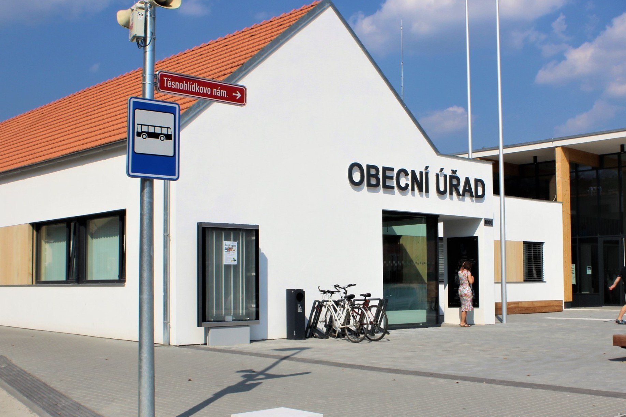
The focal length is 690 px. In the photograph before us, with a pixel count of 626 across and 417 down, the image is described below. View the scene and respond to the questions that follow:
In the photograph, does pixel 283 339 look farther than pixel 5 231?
No

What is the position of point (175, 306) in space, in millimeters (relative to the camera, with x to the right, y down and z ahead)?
(-2584, 1839, 13099)

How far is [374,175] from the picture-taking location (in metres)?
17.0

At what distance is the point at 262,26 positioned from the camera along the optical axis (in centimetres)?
1711

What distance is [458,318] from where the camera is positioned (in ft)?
64.7

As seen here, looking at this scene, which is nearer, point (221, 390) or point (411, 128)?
point (221, 390)

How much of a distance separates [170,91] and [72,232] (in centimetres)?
1055

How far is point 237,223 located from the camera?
14.3 meters

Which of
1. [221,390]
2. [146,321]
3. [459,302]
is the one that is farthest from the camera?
[459,302]

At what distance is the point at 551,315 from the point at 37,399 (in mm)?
19609

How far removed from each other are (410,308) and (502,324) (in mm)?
3228

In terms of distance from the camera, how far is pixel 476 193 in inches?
781

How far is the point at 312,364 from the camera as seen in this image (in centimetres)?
1113

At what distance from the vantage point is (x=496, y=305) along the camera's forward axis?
24.5 metres

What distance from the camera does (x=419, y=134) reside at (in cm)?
1852

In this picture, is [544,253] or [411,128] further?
[544,253]

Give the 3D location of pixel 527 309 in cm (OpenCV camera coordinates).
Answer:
(792, 376, 2510)

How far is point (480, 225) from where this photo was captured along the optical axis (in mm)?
19677

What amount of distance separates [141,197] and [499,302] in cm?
1959

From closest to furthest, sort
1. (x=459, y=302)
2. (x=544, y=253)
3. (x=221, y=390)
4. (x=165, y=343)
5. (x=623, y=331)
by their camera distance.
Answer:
(x=221, y=390) → (x=165, y=343) → (x=623, y=331) → (x=459, y=302) → (x=544, y=253)

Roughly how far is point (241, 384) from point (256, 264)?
5028 millimetres

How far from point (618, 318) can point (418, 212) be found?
20.4 ft

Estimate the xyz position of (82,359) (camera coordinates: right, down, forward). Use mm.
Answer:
(-3742, 2459, 11397)
